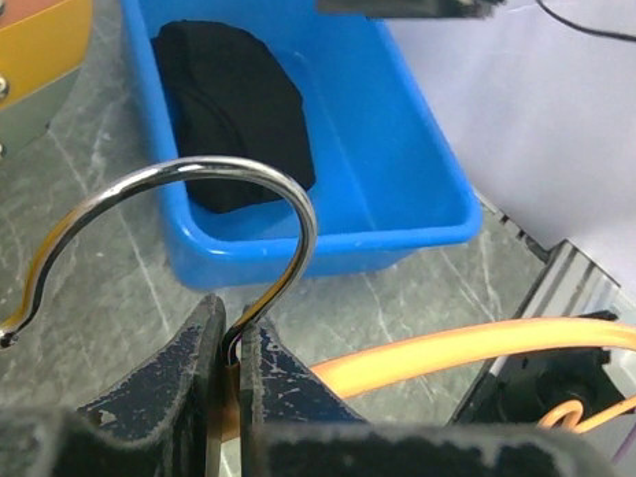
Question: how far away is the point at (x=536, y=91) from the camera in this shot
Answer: 747 mm

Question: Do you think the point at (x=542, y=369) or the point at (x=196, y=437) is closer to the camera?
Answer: The point at (x=196, y=437)

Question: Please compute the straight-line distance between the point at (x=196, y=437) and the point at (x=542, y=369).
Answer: 554 mm

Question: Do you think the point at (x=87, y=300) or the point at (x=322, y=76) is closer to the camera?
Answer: The point at (x=87, y=300)

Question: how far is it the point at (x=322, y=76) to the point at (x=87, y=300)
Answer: 424 mm

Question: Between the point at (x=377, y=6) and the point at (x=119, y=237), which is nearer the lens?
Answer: The point at (x=377, y=6)

